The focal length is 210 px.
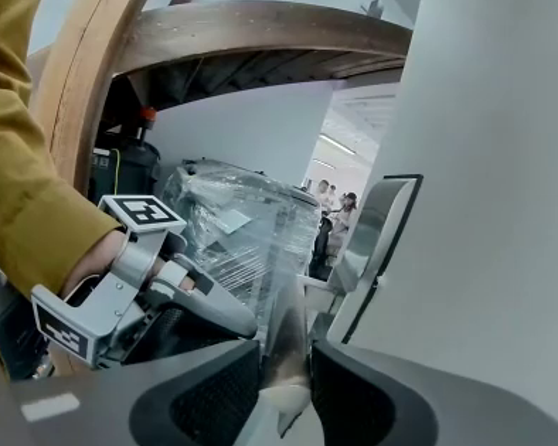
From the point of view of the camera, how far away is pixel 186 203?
796 mm

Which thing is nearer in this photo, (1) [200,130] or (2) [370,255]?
(2) [370,255]

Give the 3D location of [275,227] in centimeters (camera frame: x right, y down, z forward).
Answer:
(-1.5, 1.8, 92.0)

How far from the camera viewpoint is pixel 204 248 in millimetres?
819

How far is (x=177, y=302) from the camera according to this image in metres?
0.166

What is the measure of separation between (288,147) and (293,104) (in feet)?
1.480

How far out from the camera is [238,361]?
73mm

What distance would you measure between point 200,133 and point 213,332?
1891mm

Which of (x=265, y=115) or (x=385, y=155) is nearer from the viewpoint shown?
(x=385, y=155)

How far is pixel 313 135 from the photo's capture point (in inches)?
89.23

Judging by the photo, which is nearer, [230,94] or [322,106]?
[230,94]

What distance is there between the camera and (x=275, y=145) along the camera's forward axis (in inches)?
82.46

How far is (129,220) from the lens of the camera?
16.6 centimetres

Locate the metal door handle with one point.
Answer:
(285,317)

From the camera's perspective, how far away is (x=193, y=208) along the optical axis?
806 millimetres

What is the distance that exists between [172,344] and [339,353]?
0.156m

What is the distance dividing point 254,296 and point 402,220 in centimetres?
90.7

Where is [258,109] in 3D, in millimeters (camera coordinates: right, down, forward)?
(-196, -1061, 1898)
